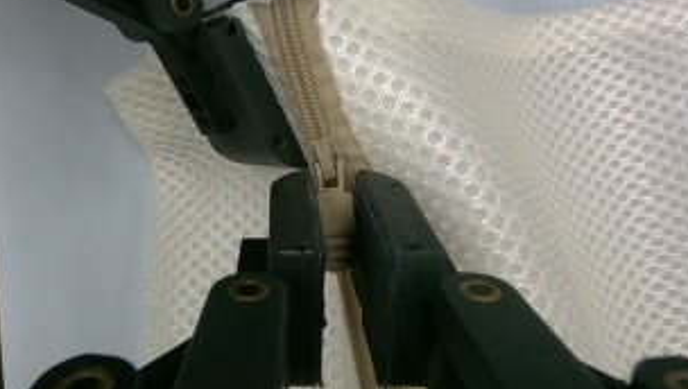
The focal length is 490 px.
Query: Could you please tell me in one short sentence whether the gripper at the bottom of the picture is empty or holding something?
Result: The gripper is holding something between its fingers.
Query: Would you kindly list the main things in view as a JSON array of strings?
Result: ["white mesh fabric", "beige zipper", "black gripper fingers", "pale blue-grey background"]
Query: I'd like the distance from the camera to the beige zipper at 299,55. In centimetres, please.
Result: 9.4
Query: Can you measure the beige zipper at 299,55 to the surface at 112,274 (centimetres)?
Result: 9.9
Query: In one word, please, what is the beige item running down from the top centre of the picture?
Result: Zipper
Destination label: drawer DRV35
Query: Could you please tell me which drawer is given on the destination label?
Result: Drawer DRV35
